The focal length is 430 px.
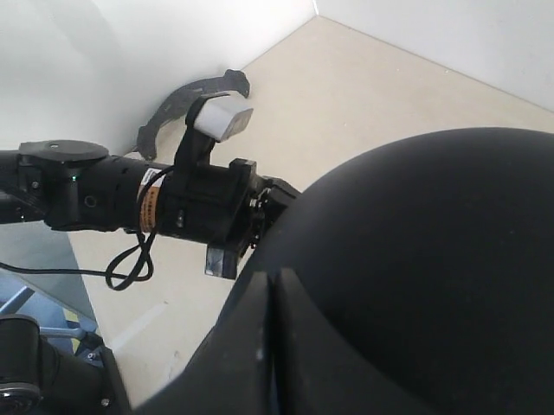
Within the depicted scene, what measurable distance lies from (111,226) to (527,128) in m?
0.52

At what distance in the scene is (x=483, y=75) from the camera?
2.058ft

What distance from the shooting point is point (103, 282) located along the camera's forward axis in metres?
0.66

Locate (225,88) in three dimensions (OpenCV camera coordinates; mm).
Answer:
(-96, -192, 813)

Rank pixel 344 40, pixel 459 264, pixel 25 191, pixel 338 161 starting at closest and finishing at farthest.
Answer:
pixel 459 264 < pixel 25 191 < pixel 338 161 < pixel 344 40

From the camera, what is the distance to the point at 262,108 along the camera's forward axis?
77.0cm

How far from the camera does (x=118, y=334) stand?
59.9 cm

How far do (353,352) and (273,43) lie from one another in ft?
2.81

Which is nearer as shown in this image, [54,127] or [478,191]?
[478,191]

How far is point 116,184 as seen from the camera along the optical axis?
0.35 m

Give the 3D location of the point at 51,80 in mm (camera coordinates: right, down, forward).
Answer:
(-359, -174, 690)

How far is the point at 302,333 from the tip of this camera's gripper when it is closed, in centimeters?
3.7

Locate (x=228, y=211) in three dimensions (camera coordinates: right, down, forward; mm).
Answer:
(-37, 18, 338)

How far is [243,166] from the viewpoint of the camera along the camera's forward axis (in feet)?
1.14

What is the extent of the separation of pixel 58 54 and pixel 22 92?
8.4 centimetres

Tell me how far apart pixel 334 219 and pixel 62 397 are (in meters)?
0.48

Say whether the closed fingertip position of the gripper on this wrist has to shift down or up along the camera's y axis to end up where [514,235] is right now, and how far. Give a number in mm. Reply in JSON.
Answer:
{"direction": "up", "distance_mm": 22}

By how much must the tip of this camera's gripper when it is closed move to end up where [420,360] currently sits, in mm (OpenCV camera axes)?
(30, 3, -33)

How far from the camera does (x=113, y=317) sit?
0.62 metres

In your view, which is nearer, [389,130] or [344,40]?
[389,130]

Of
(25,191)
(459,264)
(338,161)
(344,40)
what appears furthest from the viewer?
(344,40)

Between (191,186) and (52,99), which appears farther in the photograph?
(52,99)

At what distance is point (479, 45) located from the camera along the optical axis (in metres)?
0.59

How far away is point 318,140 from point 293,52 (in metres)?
0.25

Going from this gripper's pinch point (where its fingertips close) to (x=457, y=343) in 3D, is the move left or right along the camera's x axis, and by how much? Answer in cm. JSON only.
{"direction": "right", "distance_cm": 3.7}

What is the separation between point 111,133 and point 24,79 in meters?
0.17

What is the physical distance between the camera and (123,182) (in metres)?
0.35
